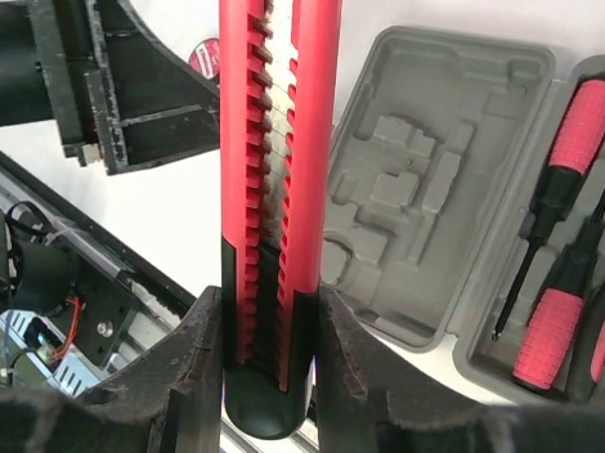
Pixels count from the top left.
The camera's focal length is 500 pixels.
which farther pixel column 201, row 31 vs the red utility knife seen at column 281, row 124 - Pixel column 201, row 31.
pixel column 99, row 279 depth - 444 millimeters.
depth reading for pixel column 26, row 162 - 554 millimeters.
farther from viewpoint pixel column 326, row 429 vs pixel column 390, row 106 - Pixel column 390, row 106.
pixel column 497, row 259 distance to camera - 297 millimeters.
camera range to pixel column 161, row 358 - 90 millimeters.
